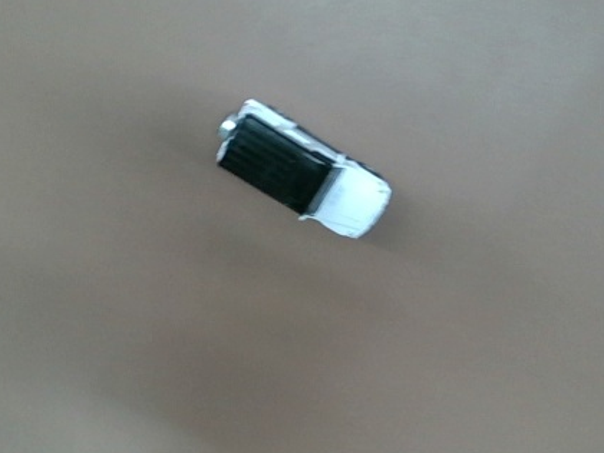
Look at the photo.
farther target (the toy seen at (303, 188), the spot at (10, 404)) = the spot at (10, 404)
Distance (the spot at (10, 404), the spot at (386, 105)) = 438 millimetres
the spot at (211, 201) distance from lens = 441 millimetres
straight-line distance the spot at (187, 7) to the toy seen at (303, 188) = 152 millimetres
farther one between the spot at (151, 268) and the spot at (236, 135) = the spot at (151, 268)
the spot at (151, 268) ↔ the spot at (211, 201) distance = 80 millimetres
